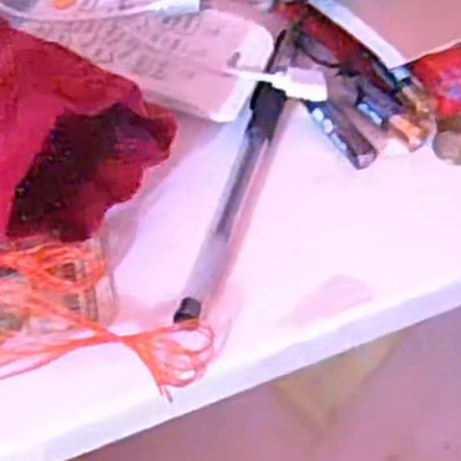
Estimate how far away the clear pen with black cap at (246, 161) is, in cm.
31.0
